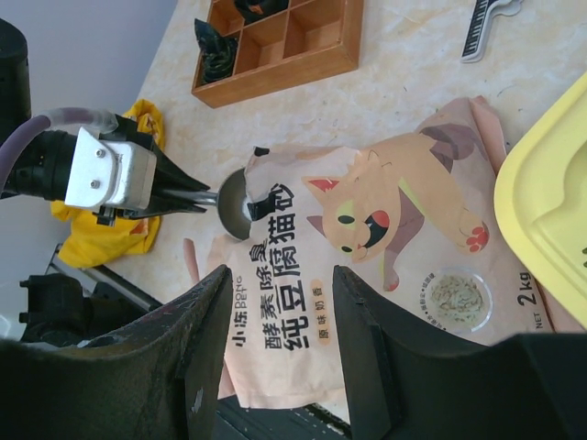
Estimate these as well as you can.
Of the pair the surface at (440, 150) and the surface at (137, 56), the one farther out is the surface at (137, 56).
Between the surface at (291, 274) and the surface at (284, 415), the object deeper in the scene is the surface at (284, 415).
The distance separating the surface at (137, 56) and the surface at (27, 231) is roughly 44 centimeters.
The range from the camera to the surface at (27, 231) is 71 centimeters.
